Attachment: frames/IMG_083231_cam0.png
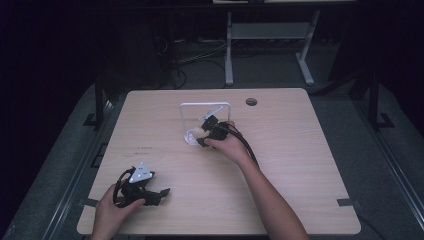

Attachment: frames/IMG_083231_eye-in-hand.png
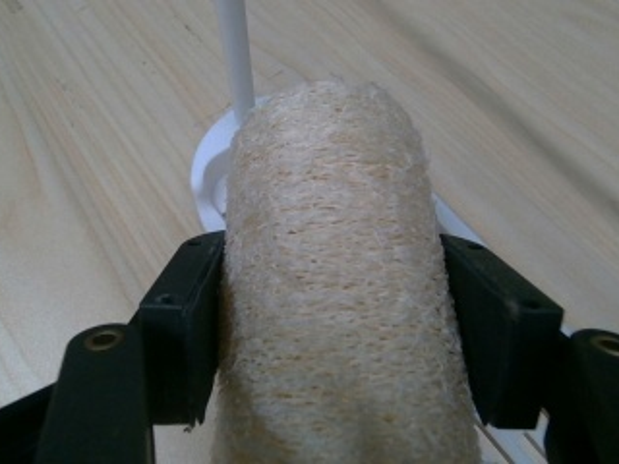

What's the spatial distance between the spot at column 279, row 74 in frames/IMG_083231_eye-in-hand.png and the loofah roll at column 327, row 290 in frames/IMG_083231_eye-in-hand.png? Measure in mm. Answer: I get 142 millimeters.
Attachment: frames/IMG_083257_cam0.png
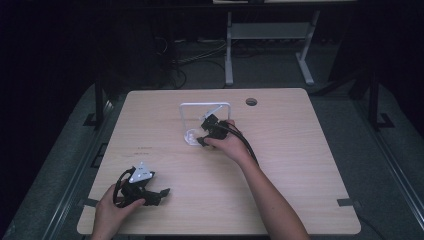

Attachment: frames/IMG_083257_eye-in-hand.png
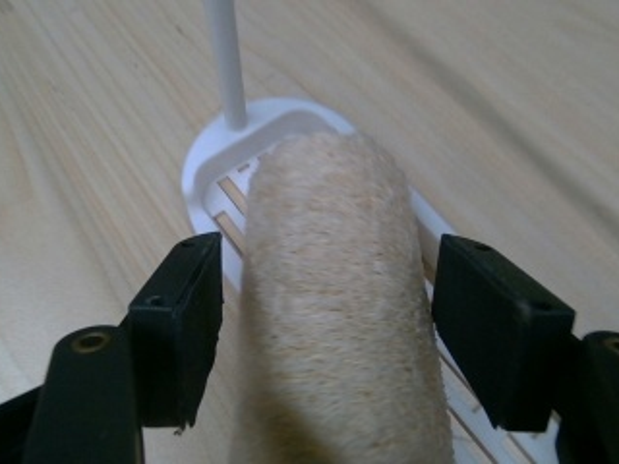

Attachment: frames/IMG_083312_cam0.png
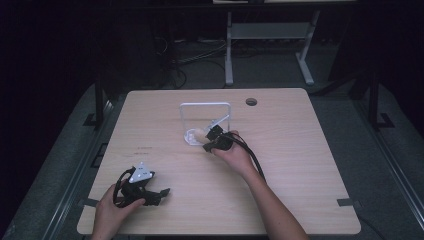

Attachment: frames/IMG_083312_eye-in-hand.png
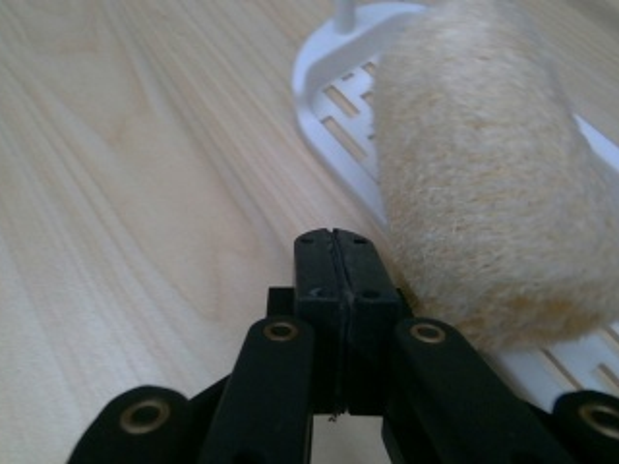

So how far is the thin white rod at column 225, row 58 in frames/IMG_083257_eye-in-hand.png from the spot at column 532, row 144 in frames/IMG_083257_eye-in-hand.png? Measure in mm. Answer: Straight line: 126 millimeters.
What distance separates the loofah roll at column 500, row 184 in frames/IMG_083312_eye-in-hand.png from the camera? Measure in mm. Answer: Its depth is about 94 millimeters.
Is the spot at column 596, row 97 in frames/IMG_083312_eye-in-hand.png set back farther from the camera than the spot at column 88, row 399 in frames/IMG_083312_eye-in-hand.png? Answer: yes
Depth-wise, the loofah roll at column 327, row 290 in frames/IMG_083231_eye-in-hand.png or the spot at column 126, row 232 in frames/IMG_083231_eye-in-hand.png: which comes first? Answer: The loofah roll at column 327, row 290 in frames/IMG_083231_eye-in-hand.png.
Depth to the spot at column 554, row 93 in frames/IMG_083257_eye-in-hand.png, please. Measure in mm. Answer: Maybe 184 millimeters.
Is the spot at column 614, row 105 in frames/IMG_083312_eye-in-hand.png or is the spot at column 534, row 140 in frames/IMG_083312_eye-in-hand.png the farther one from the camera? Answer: The spot at column 614, row 105 in frames/IMG_083312_eye-in-hand.png, by depth.
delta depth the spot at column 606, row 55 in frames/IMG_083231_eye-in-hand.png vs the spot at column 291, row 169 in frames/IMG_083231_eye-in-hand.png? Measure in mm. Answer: Looks like 123 millimeters.
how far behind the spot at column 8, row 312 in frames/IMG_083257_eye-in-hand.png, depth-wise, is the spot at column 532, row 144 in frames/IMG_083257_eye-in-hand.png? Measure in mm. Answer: Estimated 41 millimeters.
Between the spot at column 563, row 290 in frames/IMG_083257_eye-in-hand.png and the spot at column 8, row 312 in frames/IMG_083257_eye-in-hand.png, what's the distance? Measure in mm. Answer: It comes to 186 millimeters.
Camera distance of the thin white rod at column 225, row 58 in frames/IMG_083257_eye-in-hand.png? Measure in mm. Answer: That's 119 millimeters.
